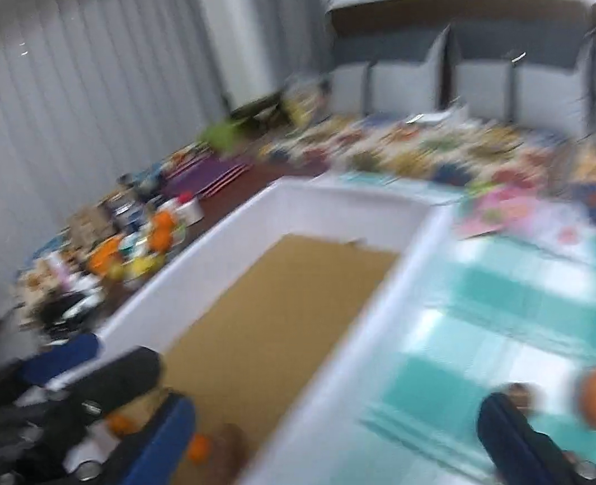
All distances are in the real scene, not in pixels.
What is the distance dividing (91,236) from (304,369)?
1.131 m

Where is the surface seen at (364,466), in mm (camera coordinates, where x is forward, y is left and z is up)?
(263, -58, -202)

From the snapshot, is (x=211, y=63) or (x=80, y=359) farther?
(x=211, y=63)

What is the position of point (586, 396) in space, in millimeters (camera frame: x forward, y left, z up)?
(215, -271, -134)

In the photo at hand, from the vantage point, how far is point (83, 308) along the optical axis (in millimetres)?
672

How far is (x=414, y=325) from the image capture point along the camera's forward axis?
348 mm

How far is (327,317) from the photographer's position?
0.428 metres

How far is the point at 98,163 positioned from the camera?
94.87 inches

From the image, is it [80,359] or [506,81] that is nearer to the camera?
[80,359]

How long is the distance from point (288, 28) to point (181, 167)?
914mm

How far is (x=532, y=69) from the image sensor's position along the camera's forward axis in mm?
888

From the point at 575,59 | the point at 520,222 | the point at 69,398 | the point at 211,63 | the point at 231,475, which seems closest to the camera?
the point at 69,398

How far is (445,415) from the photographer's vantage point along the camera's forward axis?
27.9 cm

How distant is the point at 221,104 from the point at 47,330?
2862 millimetres

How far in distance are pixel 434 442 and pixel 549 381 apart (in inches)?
5.63

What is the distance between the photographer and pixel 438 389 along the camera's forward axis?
306mm

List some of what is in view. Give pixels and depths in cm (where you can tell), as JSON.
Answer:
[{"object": "brown oval fruit", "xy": [230, 453], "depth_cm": 27.2}, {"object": "small orange fruit", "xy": [198, 446]}]

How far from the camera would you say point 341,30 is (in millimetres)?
1531
